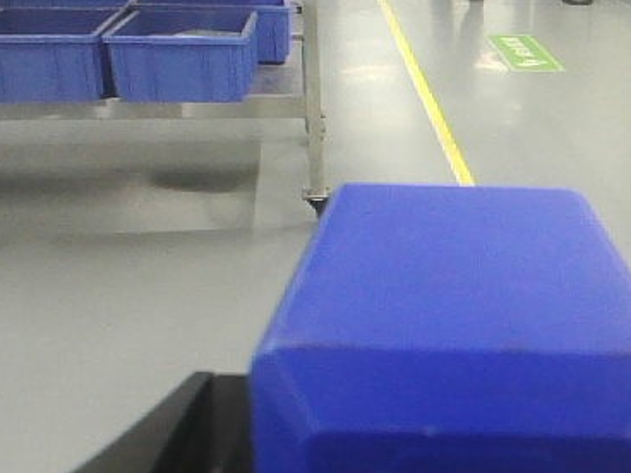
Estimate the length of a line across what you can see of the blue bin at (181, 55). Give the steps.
Actual size ≈ 36.9 cm
Opposite edges: (110, 55), (256, 55)
Size in the image = 256 − 110 = 146 px
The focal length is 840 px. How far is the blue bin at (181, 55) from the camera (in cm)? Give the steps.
Depth = focal length × actual size / size in the image = 840 × 36.9 / 146 = 212.3 cm
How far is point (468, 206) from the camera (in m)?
0.126
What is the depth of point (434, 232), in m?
0.115
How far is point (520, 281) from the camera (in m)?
0.099
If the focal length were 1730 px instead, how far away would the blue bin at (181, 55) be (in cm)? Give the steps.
Depth = focal length × actual size / size in the image = 1730 × 36.9 / 146 = 437.2 cm
